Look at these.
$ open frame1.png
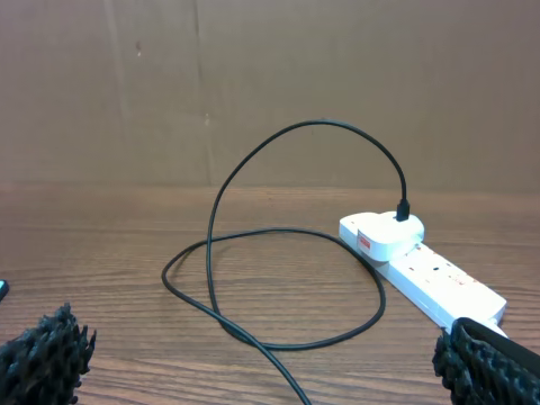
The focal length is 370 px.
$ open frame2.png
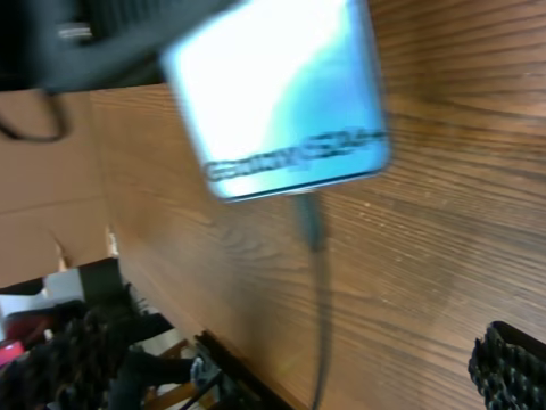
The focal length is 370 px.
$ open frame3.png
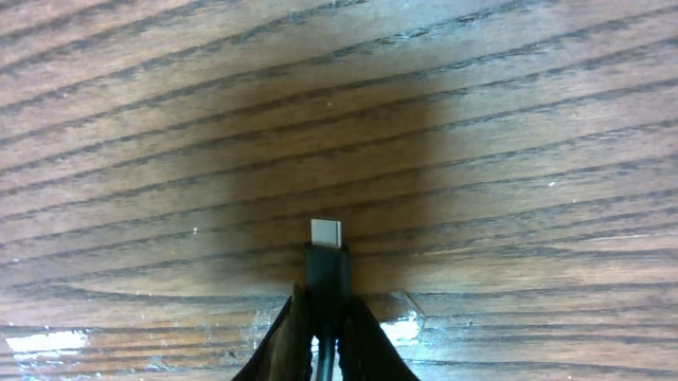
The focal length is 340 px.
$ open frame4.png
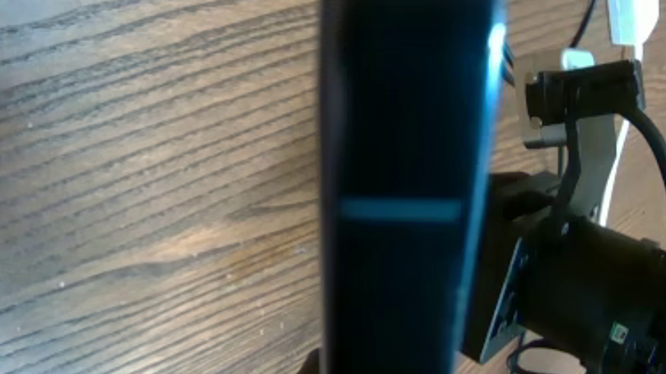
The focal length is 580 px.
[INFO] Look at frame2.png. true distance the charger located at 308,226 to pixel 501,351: 26.6 centimetres
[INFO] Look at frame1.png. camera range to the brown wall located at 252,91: 57.6 centimetres
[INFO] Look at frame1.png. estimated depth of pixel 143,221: 53.5 centimetres
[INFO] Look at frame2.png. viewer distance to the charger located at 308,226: 34.7 centimetres
